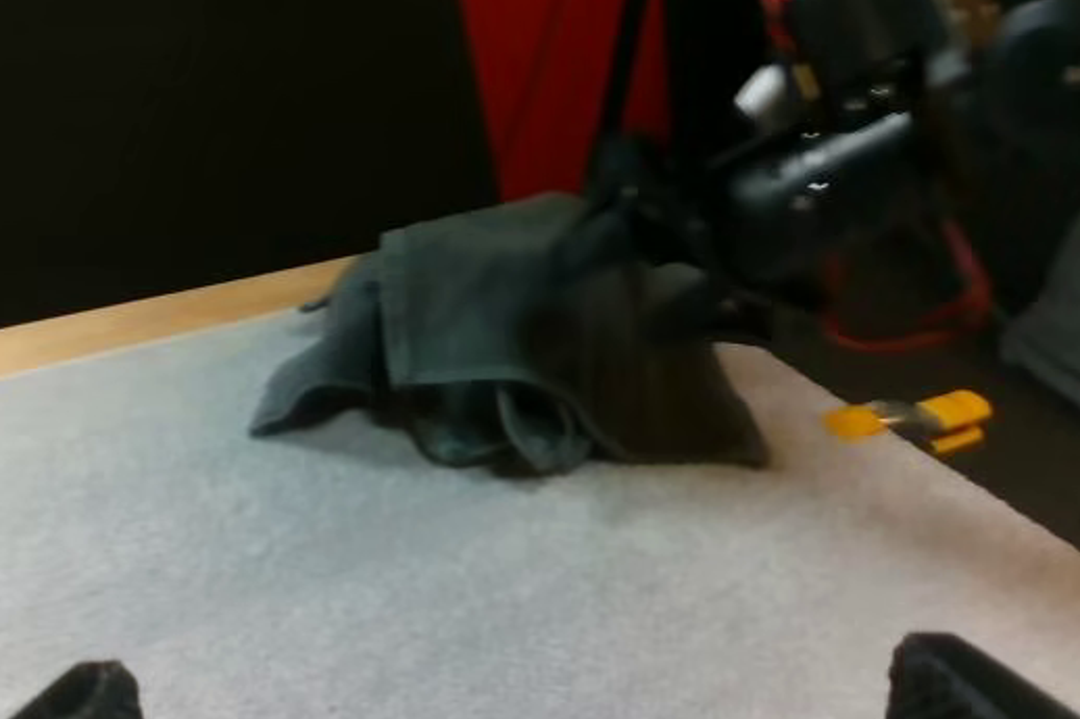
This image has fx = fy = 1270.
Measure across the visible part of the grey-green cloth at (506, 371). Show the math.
Actual size ~ 15.7 cm
Edge pixels: (500, 207), (510, 467)
Apparent size = sqrt((510 - 500)**2 + (467 - 207)**2) = 260 px
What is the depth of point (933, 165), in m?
0.527
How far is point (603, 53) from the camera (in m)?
1.442
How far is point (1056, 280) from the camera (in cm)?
141.1
